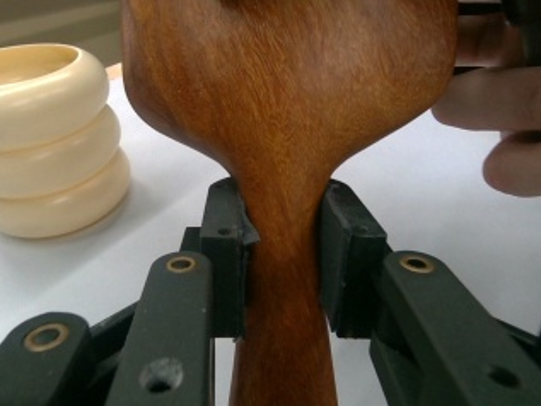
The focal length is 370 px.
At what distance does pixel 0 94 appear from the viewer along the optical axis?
0.18 metres

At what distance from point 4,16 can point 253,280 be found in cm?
159.6

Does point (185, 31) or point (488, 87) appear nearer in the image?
point (185, 31)

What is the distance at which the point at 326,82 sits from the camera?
7.7cm

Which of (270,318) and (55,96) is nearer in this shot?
(270,318)

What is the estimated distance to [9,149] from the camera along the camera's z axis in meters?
0.19

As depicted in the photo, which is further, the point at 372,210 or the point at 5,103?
the point at 372,210

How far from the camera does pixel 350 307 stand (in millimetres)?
76

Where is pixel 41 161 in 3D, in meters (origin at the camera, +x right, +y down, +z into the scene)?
(-0.129, -0.024, 0.198)

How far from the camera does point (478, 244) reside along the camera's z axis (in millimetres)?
236

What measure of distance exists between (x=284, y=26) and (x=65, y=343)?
0.07 metres

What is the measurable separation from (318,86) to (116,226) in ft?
0.68

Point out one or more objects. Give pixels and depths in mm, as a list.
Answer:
- hairbrush [287,118]: 77 mm
- cream holder [24,139]: 187 mm

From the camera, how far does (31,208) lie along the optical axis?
213 mm

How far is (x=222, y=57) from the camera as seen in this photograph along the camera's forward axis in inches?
2.92

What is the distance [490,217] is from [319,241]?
21.8 cm

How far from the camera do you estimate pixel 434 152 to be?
0.32 m

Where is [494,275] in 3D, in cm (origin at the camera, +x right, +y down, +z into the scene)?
(12.5, 4.1, 21.8)
